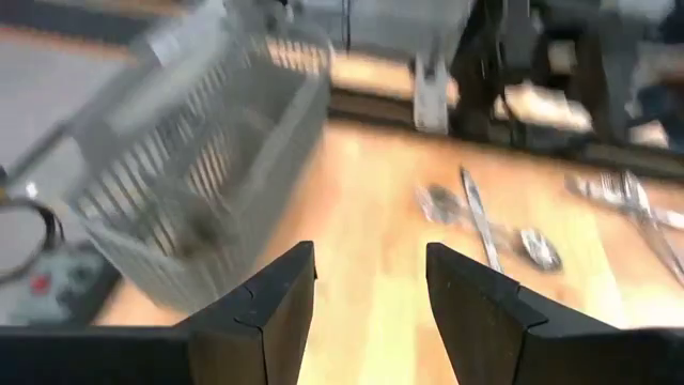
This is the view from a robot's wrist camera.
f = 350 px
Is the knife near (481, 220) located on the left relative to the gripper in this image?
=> No.
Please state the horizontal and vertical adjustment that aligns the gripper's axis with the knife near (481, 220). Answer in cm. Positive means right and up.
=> (16.0, -12.1)
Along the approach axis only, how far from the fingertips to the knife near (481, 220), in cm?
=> 30.0
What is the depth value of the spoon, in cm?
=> 41.7
